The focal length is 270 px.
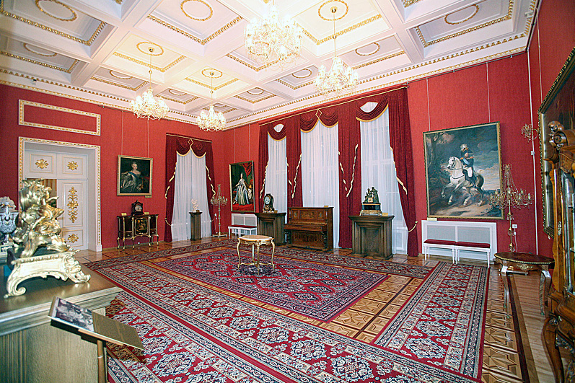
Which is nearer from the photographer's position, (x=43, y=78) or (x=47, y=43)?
(x=47, y=43)

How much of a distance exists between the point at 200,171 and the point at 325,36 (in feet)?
24.8

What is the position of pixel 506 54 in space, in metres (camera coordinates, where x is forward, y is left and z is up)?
(6.02, -4.85, 3.03)

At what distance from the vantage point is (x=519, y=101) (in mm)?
5906

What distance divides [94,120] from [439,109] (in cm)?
1016

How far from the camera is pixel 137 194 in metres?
9.66

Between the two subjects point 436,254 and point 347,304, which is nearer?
point 347,304

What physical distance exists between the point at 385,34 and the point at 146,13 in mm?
4786

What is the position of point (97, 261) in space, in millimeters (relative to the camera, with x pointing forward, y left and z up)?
(7125, 4968, -1824)

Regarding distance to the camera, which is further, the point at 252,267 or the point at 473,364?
the point at 252,267

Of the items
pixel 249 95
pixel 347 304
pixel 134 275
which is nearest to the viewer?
pixel 347 304

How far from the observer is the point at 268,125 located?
10508mm

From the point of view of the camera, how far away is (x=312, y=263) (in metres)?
6.52

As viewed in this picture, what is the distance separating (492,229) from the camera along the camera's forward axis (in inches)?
243

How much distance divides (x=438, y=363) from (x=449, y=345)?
41 cm

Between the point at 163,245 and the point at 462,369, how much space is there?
926 centimetres

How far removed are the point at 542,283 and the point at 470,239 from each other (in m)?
2.92

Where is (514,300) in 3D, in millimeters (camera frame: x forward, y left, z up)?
(4054, -3371, -1620)

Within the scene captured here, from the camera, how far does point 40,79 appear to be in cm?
762

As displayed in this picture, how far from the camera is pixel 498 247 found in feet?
20.1

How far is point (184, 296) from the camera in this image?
4503 millimetres

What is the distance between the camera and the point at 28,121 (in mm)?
7471

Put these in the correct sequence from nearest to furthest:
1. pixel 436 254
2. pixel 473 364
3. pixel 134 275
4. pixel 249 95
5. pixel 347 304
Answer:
1. pixel 473 364
2. pixel 347 304
3. pixel 134 275
4. pixel 436 254
5. pixel 249 95
